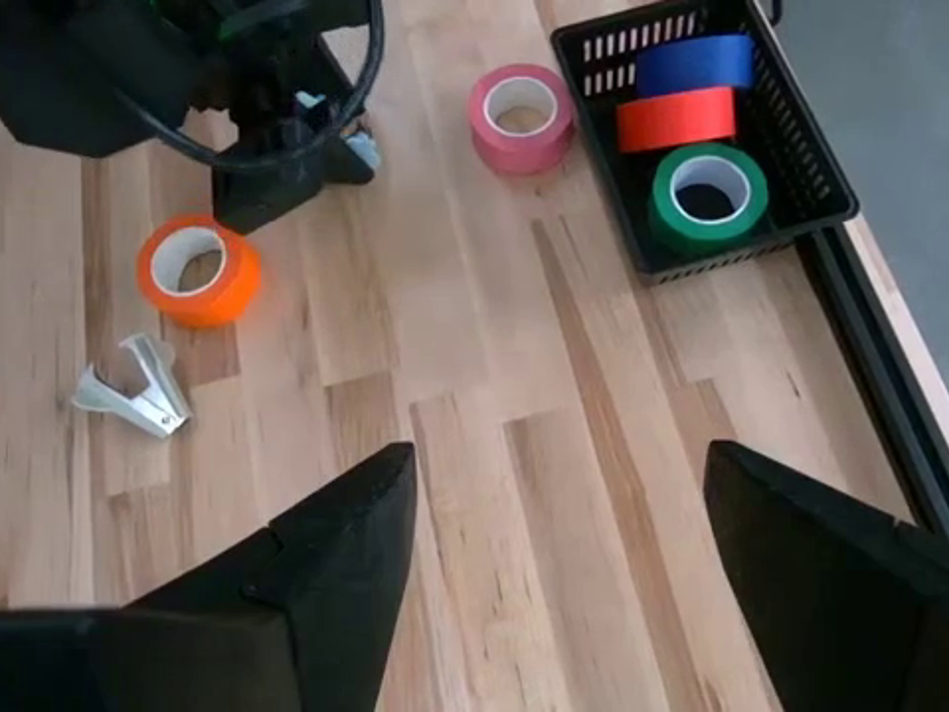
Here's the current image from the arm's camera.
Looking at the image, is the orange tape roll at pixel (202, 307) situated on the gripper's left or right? left
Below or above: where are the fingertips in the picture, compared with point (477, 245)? below
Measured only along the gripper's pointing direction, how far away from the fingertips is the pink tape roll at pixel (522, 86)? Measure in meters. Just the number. 0.318
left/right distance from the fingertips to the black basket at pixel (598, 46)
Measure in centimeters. 4.0 to the right
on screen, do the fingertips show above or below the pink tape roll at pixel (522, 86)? below
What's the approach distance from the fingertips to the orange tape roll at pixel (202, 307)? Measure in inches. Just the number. 9.3
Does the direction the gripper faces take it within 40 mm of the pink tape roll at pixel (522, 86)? no
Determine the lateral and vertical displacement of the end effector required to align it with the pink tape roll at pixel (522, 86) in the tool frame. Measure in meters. 0.002 to the left / 0.073 up
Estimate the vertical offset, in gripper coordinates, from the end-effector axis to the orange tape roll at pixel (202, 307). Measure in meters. 0.041 down
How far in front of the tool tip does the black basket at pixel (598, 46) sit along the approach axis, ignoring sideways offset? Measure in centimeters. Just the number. 30.6
